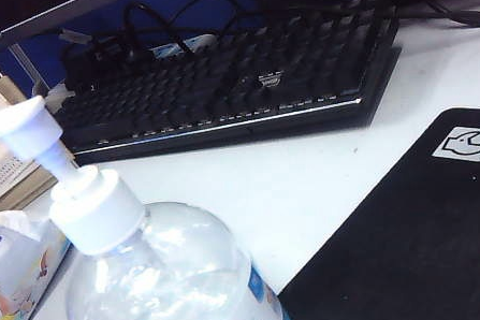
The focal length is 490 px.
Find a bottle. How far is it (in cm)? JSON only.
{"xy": [172, 310], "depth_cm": 19.1}
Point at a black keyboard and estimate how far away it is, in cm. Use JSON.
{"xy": [313, 71], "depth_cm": 39.4}
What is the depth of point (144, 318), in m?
0.19
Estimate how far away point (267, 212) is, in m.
0.35
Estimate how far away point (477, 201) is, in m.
0.28
